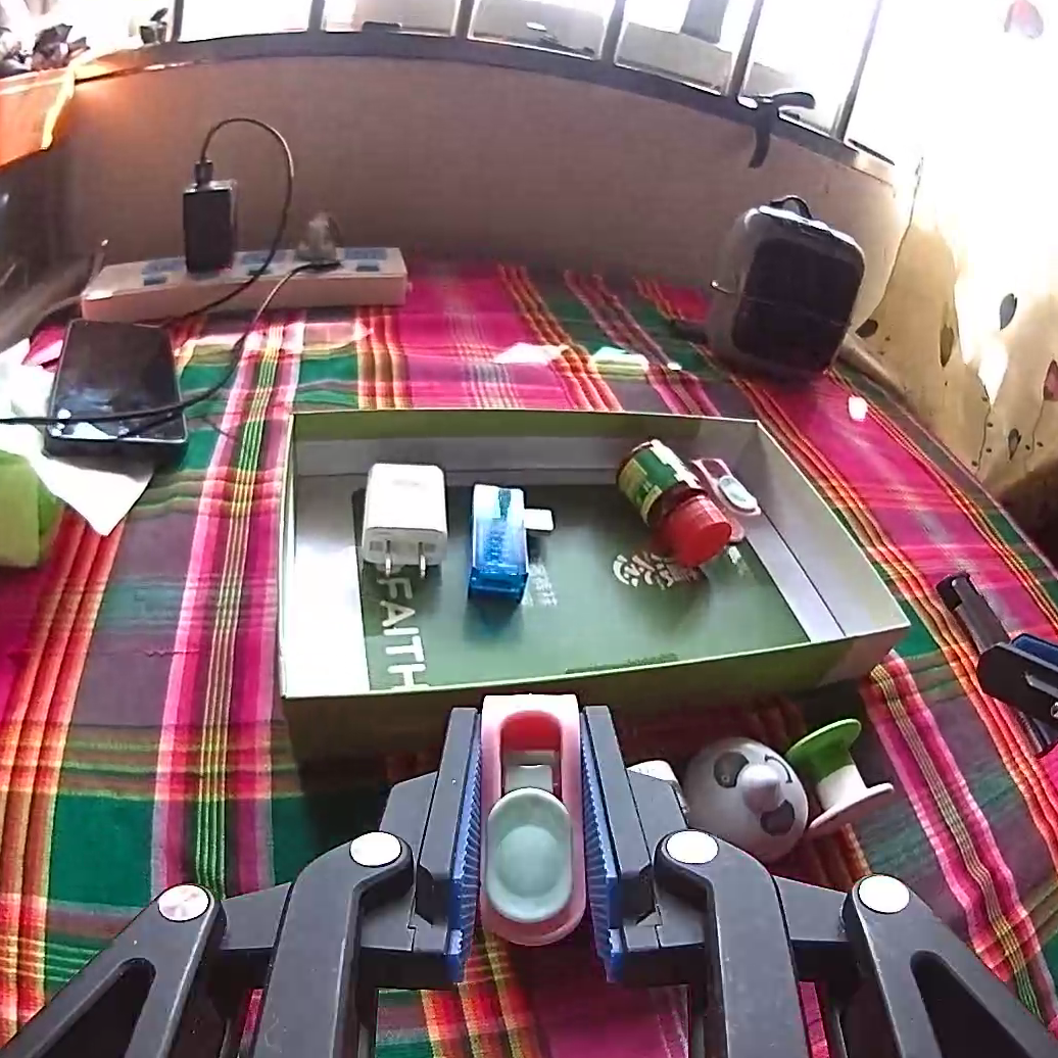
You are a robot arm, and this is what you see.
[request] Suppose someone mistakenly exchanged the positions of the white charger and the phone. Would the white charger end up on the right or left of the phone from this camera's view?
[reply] left
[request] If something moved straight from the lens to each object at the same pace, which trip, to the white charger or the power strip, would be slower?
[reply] the power strip
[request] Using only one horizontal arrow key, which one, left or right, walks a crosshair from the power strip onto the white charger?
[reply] right
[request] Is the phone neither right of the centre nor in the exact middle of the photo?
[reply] yes
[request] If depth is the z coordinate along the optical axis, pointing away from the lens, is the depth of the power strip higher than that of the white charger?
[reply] yes
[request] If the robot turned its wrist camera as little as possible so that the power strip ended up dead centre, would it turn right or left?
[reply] left
